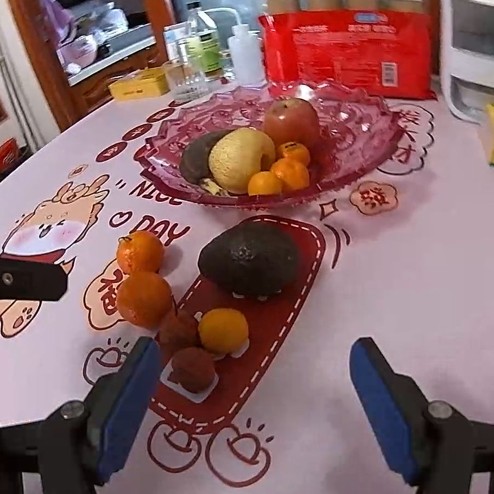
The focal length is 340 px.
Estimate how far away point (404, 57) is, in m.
0.428
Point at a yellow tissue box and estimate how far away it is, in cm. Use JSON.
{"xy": [148, 82], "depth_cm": 68.2}
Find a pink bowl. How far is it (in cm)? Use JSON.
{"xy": [362, 132], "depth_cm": 34.6}
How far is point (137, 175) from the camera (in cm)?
44.1
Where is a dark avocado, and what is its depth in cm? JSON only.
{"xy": [255, 258], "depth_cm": 23.0}
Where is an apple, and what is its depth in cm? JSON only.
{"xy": [291, 119], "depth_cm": 35.2}
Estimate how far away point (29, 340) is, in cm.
27.1
